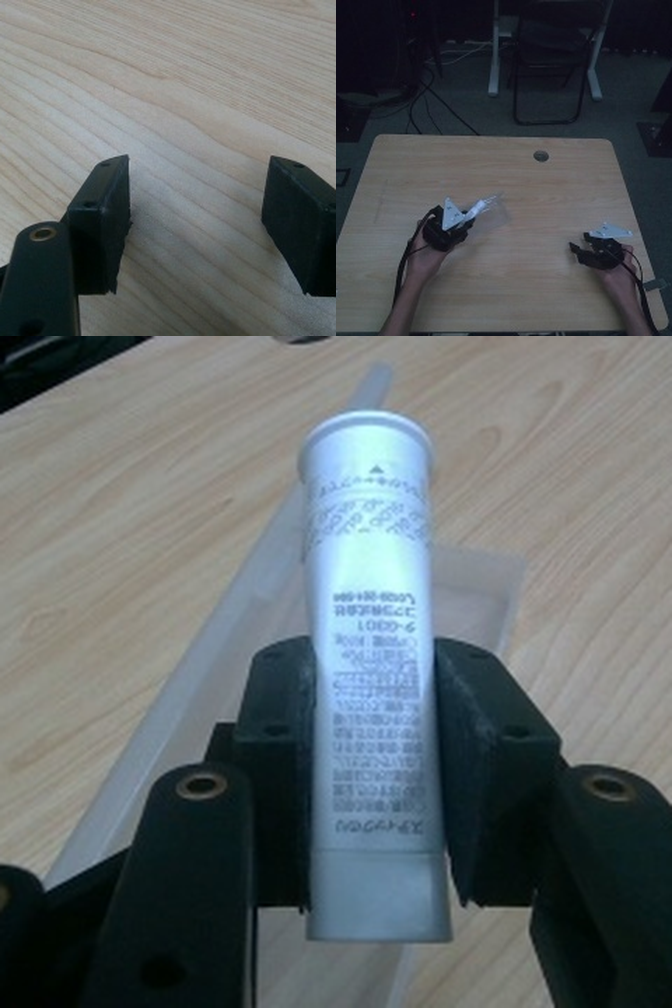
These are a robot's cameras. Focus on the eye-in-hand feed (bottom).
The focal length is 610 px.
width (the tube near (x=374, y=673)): 2 centimeters.
